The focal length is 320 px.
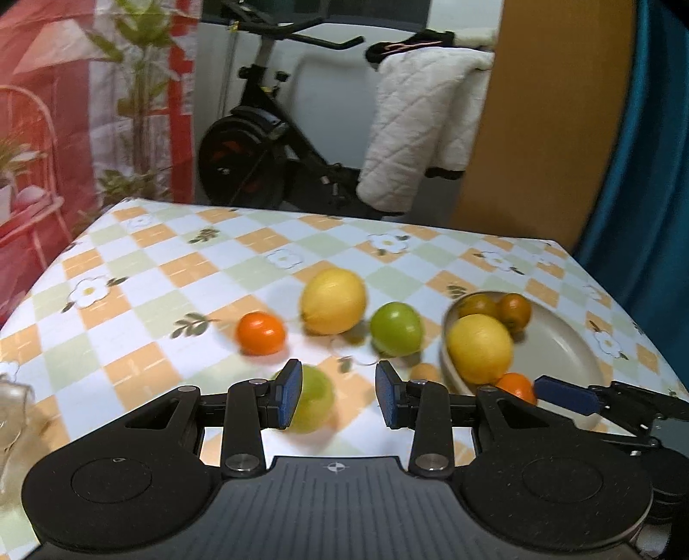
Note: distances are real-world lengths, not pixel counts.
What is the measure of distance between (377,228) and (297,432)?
1.175 ft

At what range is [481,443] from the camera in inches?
3.04

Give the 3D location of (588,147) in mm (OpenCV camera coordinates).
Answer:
(534, -306, 475)

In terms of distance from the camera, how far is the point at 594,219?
538 mm

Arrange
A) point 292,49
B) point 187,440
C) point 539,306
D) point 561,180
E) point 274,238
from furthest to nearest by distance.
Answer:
point 292,49 → point 561,180 → point 274,238 → point 539,306 → point 187,440

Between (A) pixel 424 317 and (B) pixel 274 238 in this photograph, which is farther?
(B) pixel 274 238

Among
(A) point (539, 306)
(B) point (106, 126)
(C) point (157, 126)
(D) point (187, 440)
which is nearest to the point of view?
(D) point (187, 440)

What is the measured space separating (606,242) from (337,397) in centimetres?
69.2

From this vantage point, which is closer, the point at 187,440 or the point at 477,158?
the point at 187,440

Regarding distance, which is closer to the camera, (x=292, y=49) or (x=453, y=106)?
(x=453, y=106)

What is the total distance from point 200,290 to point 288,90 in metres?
1.282

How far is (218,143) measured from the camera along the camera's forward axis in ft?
3.819

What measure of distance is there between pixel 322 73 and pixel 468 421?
1431 mm

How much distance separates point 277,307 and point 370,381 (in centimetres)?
11.7

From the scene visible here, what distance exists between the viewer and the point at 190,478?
0.051 metres

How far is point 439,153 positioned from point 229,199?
0.889 metres

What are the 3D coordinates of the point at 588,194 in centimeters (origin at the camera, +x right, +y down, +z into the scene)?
(55.5, -21.6, 52.7)

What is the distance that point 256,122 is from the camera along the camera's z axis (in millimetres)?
1054

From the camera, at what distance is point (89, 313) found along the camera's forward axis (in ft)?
0.841

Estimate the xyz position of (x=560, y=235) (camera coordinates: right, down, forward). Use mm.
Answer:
(515, -131, 607)

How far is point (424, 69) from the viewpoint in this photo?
66.3 centimetres

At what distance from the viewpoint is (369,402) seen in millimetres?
239

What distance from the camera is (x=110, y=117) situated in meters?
0.607
